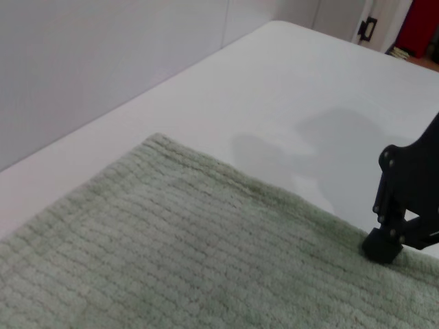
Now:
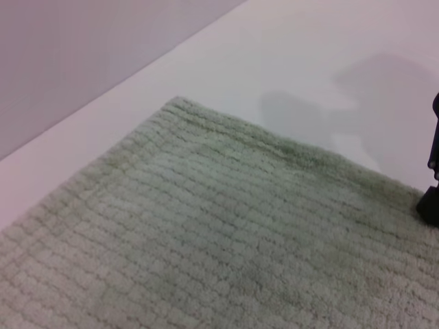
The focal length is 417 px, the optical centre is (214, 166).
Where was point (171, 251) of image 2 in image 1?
[147, 274]
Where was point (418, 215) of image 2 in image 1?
[362, 252]
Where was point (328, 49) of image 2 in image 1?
[292, 101]
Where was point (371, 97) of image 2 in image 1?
[327, 147]
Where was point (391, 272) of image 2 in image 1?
[338, 300]
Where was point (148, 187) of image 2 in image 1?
[128, 214]
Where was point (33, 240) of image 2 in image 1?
[19, 257]
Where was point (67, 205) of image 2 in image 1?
[52, 227]
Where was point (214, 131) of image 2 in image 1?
[189, 167]
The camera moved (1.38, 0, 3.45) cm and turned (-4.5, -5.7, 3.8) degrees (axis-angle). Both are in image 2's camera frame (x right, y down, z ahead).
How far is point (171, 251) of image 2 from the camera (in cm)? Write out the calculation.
Same point in image 1: (147, 274)
Lens distortion: small
With the camera's turn undone = (147, 274) rotated by (4.5, 5.7, -3.8) degrees = (196, 241)
Parallax in x = 196 − 171 = 25 px
Pixels from centre = 196 − 214 = -18 px
Depth = (focal length × move right − pixels from centre × move ahead) ÷ parallax = (417 × 1.38 − (-18) × 3.45) ÷ 25 = (575.46 − (-62.1)) ÷ 25 = 637.56 ÷ 25 = 25.5 cm
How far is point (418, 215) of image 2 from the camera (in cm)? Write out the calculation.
Same point in image 1: (362, 252)
Lens distortion: small
With the camera's turn undone = (362, 252) rotated by (4.5, 5.7, -3.8) degrees = (413, 210)
Parallax in x = 413 − 418 = -5 px, too small to triangulate
Depth ≈ 26.6 cm
